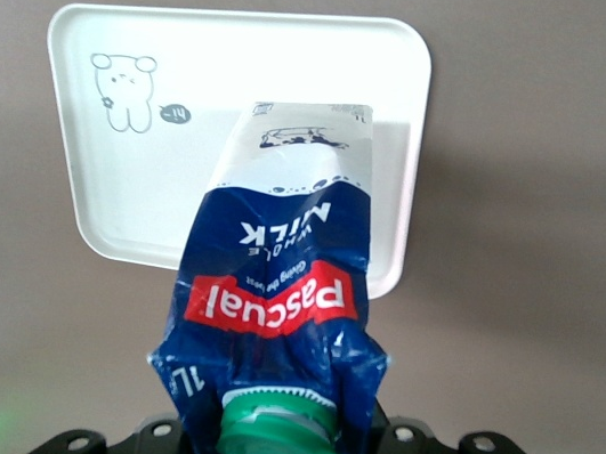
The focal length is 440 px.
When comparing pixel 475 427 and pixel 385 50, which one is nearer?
pixel 385 50

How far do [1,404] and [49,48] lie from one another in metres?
0.468

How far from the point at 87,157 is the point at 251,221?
12.99 inches

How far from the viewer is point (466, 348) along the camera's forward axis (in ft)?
1.264

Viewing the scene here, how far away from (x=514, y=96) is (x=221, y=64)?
0.725 feet

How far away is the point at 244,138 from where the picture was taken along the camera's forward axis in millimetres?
188

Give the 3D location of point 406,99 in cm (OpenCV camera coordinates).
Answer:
(7.6, -9.3, 32.2)

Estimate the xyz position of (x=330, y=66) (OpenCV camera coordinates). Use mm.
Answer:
(21, -120, 331)

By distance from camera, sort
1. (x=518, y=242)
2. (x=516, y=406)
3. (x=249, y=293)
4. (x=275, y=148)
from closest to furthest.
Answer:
(x=249, y=293), (x=275, y=148), (x=518, y=242), (x=516, y=406)

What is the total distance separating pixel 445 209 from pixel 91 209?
330 mm

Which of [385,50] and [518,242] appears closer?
[385,50]

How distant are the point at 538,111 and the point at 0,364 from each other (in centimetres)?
64.6

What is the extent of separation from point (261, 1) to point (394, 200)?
7.06 inches

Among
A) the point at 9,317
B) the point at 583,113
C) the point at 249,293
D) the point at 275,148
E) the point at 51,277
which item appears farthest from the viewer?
the point at 9,317

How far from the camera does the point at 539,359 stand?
37.1 cm

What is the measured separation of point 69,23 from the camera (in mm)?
371

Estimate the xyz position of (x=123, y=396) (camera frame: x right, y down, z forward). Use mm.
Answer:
(-209, 199, 518)

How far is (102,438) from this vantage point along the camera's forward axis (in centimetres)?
11.3

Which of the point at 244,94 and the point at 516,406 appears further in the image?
the point at 516,406

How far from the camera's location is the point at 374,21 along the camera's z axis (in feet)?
1.008

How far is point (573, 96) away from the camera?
0.298m

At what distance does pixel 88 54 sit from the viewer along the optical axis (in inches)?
14.88

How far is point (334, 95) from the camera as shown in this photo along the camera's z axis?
0.337 meters
